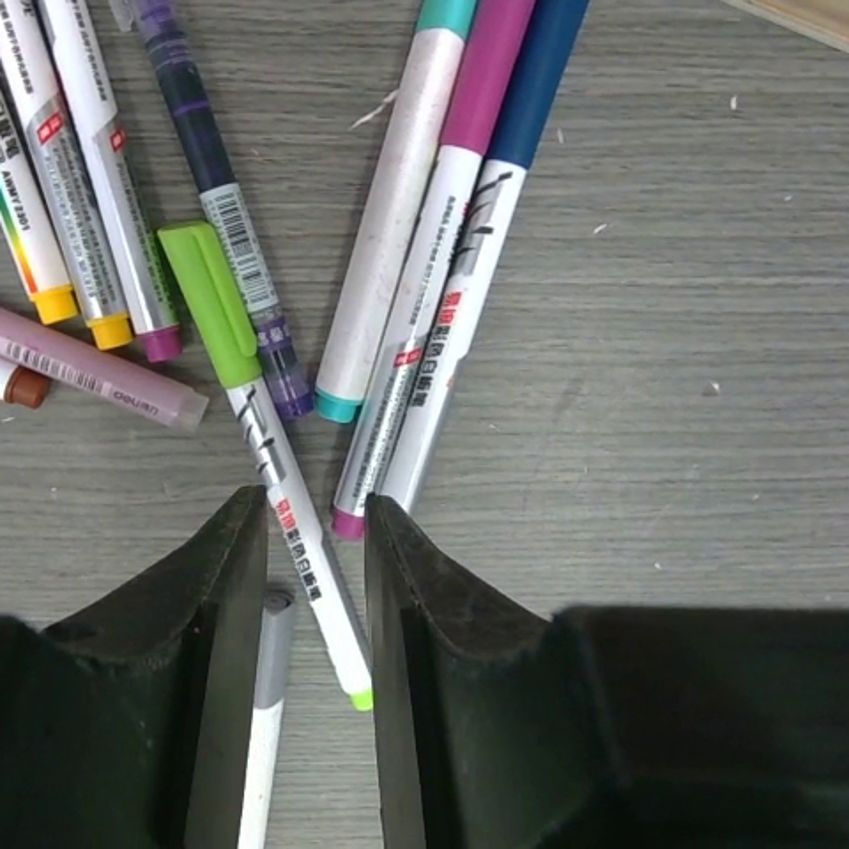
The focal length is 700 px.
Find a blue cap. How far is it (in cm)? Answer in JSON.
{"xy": [547, 53], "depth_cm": 15.4}
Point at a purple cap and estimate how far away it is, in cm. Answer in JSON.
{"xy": [496, 62], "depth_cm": 15.2}
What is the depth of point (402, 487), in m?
0.178
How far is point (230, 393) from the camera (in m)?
0.173
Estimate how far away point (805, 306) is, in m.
0.180
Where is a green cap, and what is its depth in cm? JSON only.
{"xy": [193, 252], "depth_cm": 16.1}
